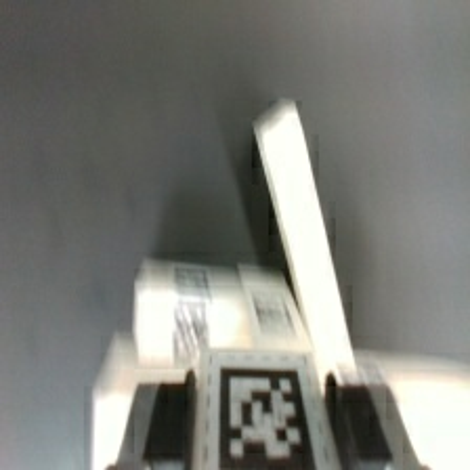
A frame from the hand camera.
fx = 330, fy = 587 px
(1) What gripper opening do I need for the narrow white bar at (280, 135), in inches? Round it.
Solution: 1 in
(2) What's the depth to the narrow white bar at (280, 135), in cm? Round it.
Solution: 17 cm
